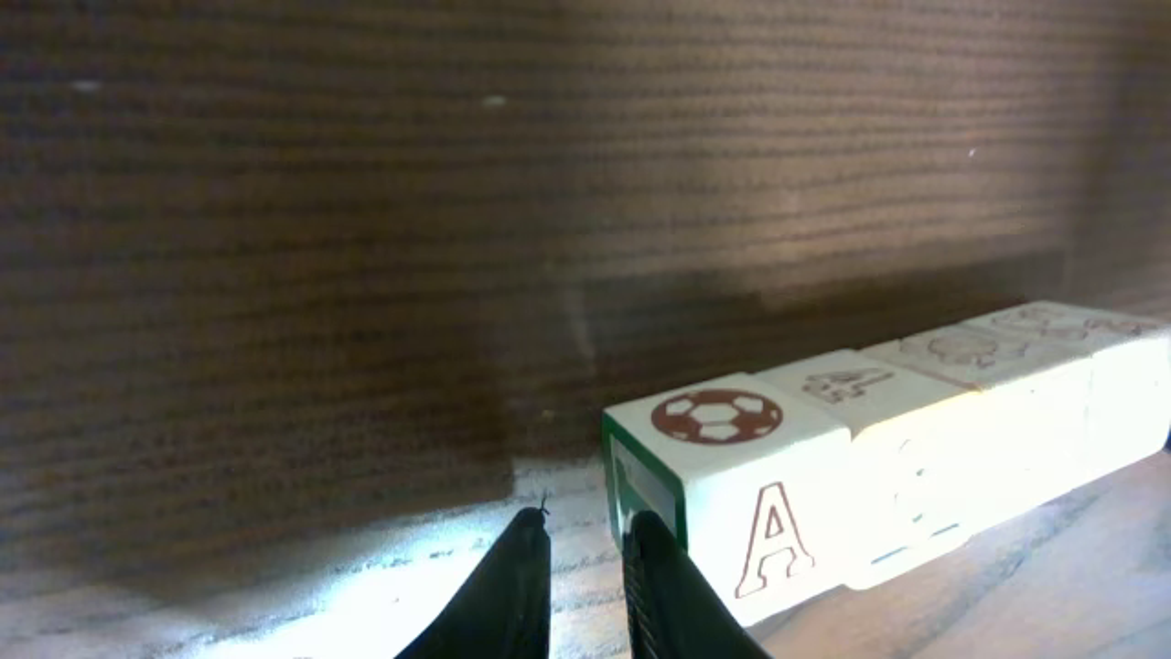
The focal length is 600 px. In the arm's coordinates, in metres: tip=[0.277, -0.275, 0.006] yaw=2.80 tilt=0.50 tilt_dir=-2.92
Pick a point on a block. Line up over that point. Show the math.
Block: pixel (725, 451)
Spot straight below the gripper: (550, 500)
Gap right in the image ≈ 0.017 m
Gap up in the image ≈ 0.017 m
Image right, in the arm's axes = (cos(yaw), sin(yaw)) = (cos(2.80), sin(2.80)) = (-0.942, 0.335)
Image up, in the arm's axes = (-sin(yaw), cos(yaw)) = (-0.335, -0.942)
Move = gap right × image right + gap up × image up = 0.017 × (-0.942, 0.335) + 0.017 × (-0.335, -0.942) = (-0.022, -0.010) m
Goal = tip + move = (0.277, -0.275) + (-0.022, -0.010) = (0.255, -0.285) m
Distance to move = √((-0.022)² + (-0.010)²) = 0.024 m
Lined up before moving (within 0.02 m)? 0.024 ≥ 0.02, so no
